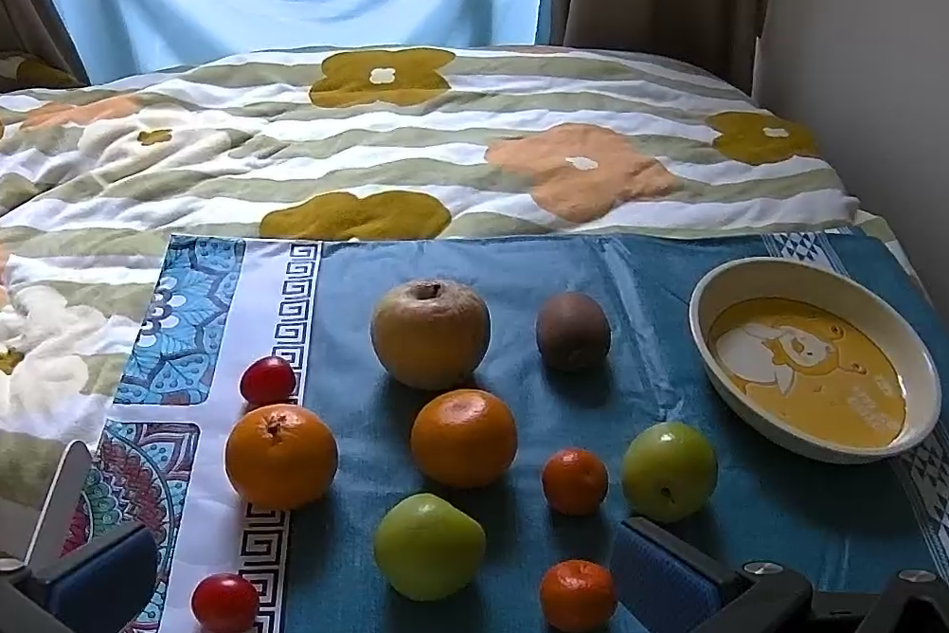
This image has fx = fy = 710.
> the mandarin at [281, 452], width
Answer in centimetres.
roughly 6 centimetres
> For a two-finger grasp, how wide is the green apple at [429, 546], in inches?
Somewhere near 2 inches.
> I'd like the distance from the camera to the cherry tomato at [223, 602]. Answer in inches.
12 inches from the camera.
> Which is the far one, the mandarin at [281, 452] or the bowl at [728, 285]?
The bowl lies farther out.
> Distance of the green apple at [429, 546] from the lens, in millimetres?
About 315 millimetres.
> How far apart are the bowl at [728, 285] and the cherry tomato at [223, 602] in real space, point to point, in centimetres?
Just about 40 centimetres.
